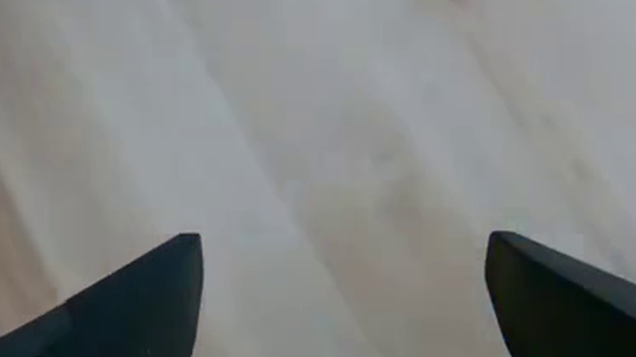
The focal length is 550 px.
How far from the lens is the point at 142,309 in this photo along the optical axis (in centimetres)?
7.6

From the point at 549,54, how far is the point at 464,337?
9.6 cm

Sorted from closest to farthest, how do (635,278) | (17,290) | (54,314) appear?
1. (54,314)
2. (635,278)
3. (17,290)

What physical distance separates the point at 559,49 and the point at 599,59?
0.013 meters

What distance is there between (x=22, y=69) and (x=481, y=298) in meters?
0.185

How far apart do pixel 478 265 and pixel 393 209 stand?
0.105 feet

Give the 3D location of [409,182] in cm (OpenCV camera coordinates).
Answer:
(3.0, 0.1, 18.3)

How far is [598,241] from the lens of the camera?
0.572ft

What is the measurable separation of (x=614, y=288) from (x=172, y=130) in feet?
0.497

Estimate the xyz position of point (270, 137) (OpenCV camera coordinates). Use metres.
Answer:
(-0.017, -0.014, 0.189)

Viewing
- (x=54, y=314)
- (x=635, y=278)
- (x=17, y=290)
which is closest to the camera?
(x=54, y=314)

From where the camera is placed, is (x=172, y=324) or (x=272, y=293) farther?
(x=272, y=293)

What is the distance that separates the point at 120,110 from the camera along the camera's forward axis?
19.7 centimetres

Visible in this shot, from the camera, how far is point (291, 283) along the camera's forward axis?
0.184 m

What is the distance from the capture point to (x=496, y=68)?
0.183 meters

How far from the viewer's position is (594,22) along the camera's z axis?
0.181 m

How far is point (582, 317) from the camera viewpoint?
7.8 cm

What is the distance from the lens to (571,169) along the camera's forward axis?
0.177m

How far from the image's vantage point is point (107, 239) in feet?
0.632

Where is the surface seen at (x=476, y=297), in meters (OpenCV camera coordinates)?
(0.050, 0.038, 0.177)

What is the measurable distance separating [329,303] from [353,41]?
3.54 inches

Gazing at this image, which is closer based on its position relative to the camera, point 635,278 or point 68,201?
point 635,278

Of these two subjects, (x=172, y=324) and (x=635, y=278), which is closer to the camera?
(x=172, y=324)
